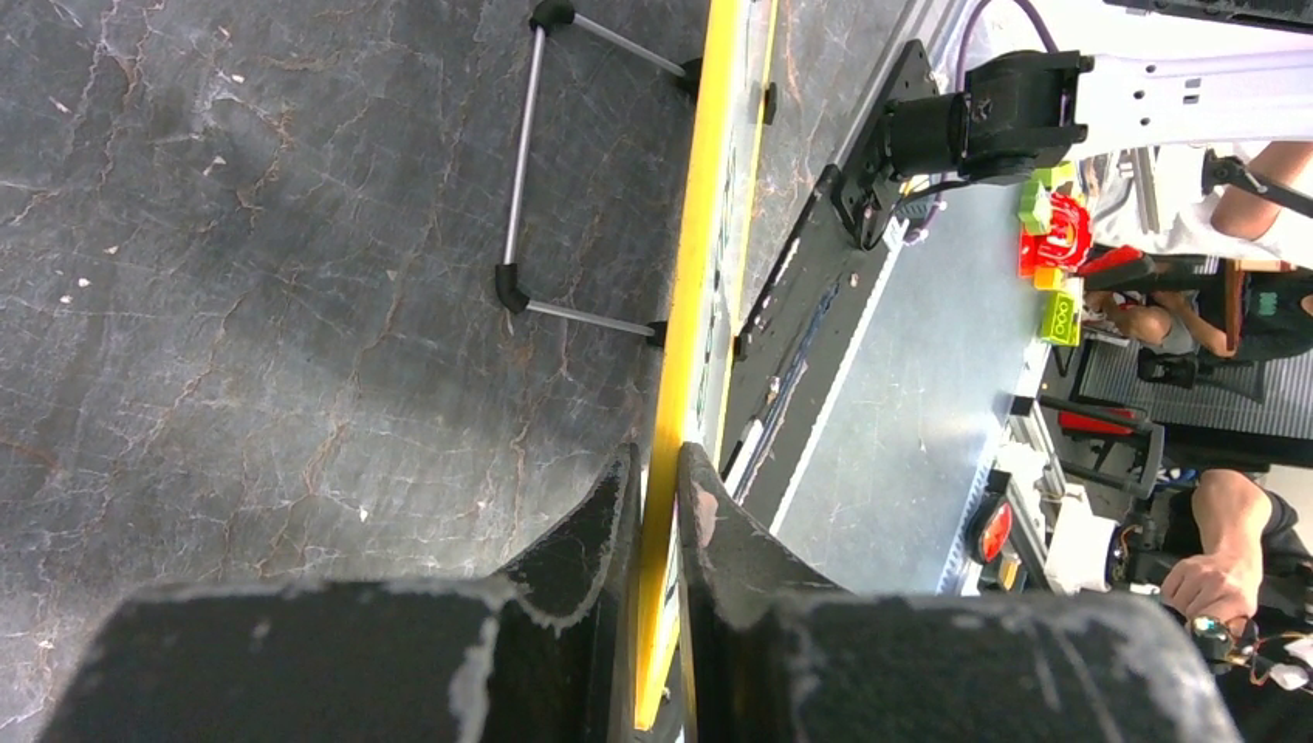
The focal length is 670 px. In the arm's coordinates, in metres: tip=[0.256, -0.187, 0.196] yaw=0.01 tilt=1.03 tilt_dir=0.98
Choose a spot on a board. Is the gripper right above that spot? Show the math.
Board: at (699, 325)
Where the gripper would land: (361, 389)
Gap right in the picture ≈ 0.001 m
Gap up in the picture ≈ 0.029 m
Picture right, in the arm's axes = (cos(yaw), sin(yaw)) = (cos(0.01), sin(0.01)) = (1.000, 0.010)
Picture up, in the arm's axes = (-sin(yaw), cos(yaw)) = (-0.010, 1.000)
Move = gap right × picture right + gap up × picture up = 0.001 × (1.000, 0.010) + 0.029 × (-0.010, 1.000) = (0.001, 0.029) m
Goal = tip + move = (0.256, -0.187) + (0.001, 0.029) = (0.257, -0.158) m
Distance to move = √(0.001² + 0.029²) = 0.029 m
Lined up (within 0.02 m)? 0.029 ≥ 0.02, so no
